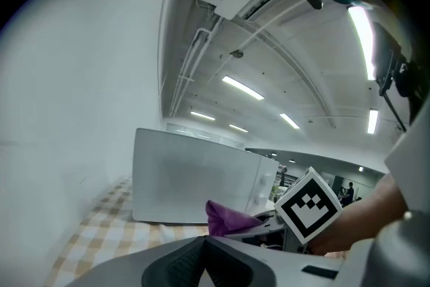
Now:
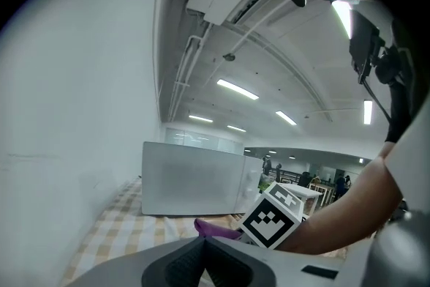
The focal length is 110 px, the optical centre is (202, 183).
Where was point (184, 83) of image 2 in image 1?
[188, 78]
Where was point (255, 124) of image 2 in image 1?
[257, 125]
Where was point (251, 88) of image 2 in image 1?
[257, 88]
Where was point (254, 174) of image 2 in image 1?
[268, 178]
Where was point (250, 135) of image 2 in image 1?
[252, 136]
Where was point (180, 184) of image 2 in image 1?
[182, 186]
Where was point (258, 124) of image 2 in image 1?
[260, 125]
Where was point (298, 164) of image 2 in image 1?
[298, 168]
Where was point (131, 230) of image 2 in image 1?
[118, 241]
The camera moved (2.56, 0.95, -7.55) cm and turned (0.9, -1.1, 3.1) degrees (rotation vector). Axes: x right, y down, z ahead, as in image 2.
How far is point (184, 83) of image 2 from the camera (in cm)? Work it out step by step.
Same point in image 1: (188, 78)
Lens distortion: too large to triangulate
Estimated depth ~ 206.2 cm
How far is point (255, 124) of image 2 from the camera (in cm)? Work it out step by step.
Same point in image 1: (257, 125)
Lens distortion: too large to triangulate
Estimated depth ~ 502.2 cm
